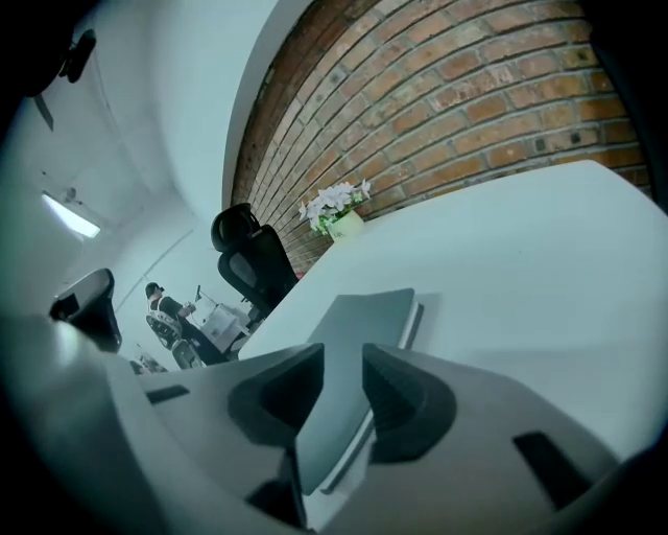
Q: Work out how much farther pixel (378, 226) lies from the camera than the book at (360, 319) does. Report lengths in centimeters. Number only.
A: 27.4
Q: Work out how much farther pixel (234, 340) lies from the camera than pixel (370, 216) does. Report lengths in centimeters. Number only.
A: 184.0
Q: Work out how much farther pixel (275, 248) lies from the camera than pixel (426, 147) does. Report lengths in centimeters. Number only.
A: 55.7
